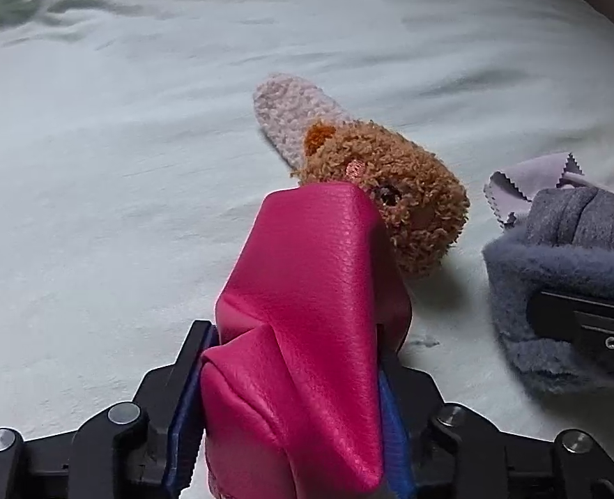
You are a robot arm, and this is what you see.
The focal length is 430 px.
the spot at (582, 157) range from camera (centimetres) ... 25.9
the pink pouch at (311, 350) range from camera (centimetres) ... 10.0
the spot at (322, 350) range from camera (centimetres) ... 9.9
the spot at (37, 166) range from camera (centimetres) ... 17.8
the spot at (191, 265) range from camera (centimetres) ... 16.6
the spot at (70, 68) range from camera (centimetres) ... 22.3
